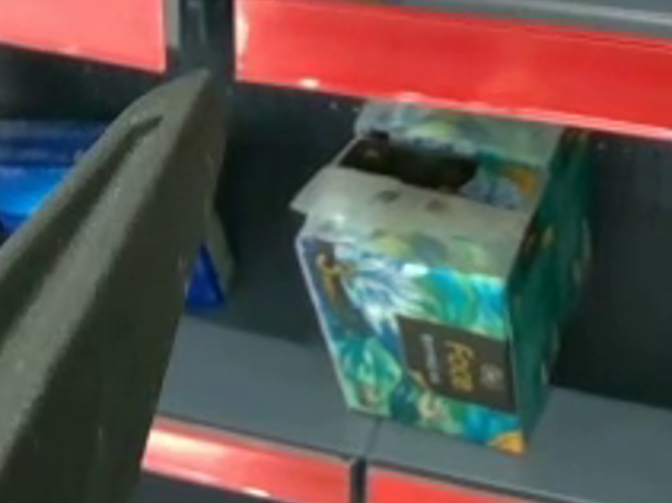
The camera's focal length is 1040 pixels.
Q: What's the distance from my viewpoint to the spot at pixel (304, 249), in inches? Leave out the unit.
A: 23.3
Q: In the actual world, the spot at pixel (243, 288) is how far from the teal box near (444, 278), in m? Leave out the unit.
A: 0.258
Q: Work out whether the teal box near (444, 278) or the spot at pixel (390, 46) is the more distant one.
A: teal box near (444, 278)
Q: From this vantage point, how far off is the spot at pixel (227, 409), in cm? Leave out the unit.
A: 72.2
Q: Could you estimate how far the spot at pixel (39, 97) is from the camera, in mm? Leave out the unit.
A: 825
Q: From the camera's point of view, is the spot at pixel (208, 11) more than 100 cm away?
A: nope
